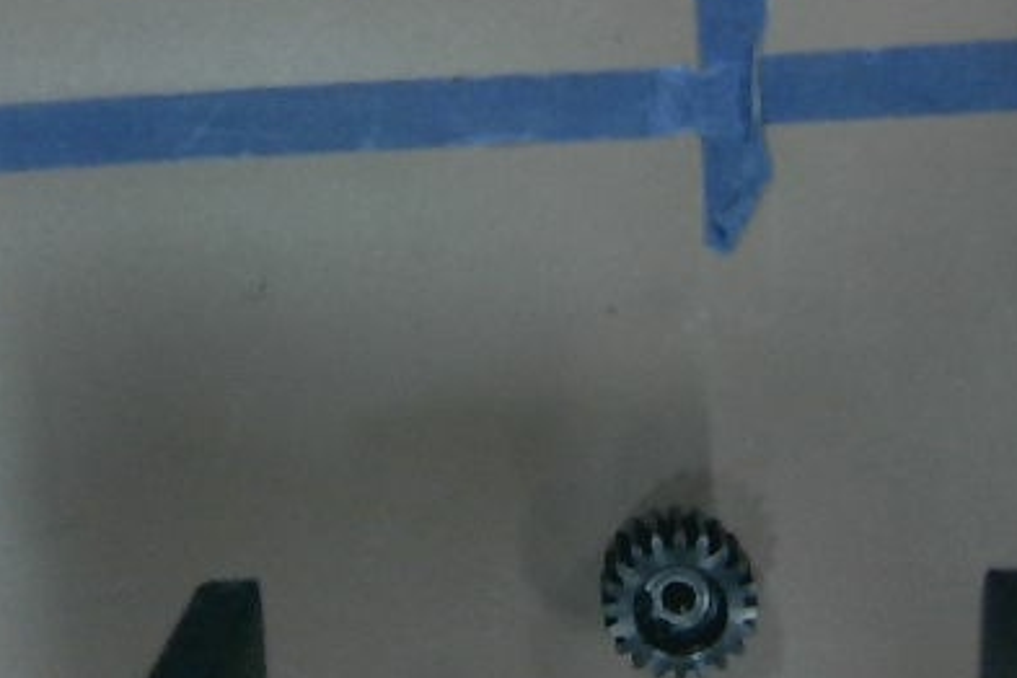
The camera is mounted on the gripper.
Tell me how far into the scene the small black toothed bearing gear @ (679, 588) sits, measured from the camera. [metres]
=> 0.173 m
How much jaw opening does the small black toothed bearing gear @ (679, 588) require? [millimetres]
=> 21 mm
